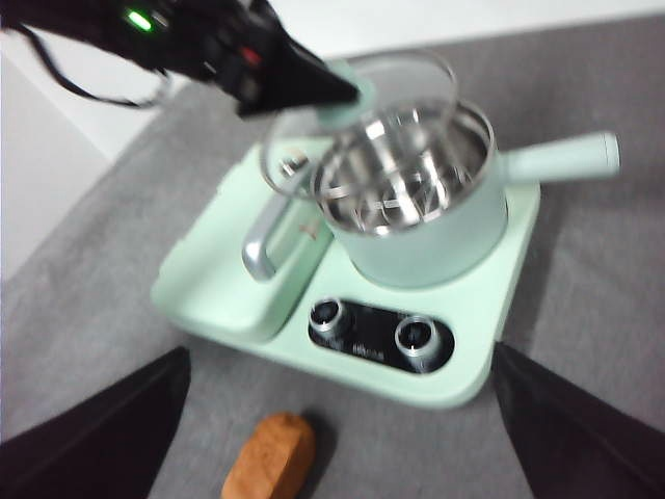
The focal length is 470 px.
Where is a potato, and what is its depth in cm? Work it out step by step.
Position in the image: (270, 457)
Edges: (242, 447), (305, 481)
Apparent size = sqrt((305 - 242)^2 + (481 - 447)^2) = 72 px
Real size ≈ 6.0 cm
Distance from the camera = focal length * real size / apparent size = 470 * 6.0 / 72 = 39.2 cm
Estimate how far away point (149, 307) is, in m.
0.618
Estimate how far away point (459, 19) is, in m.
0.707
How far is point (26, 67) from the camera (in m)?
1.237
